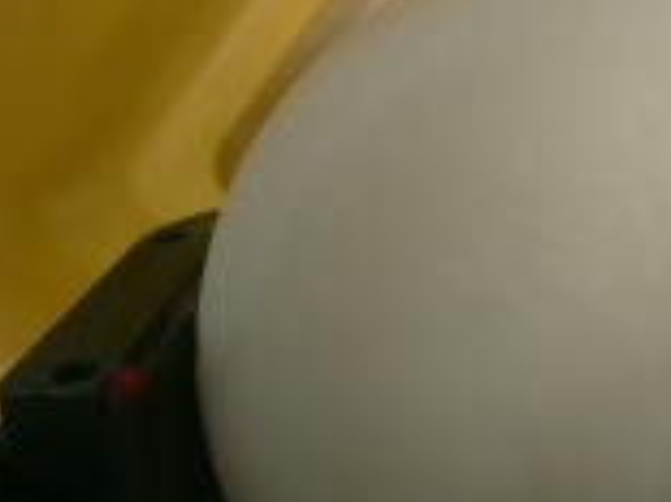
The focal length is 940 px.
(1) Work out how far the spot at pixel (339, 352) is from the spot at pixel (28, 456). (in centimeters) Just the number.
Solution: 2.4
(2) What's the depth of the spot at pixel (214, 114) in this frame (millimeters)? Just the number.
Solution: 121
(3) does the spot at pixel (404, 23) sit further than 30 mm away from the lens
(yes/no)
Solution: yes
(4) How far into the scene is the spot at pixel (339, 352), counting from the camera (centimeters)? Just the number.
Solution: 7.3
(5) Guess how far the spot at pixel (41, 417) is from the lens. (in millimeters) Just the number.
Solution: 72
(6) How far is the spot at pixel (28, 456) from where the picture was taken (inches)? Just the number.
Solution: 2.9
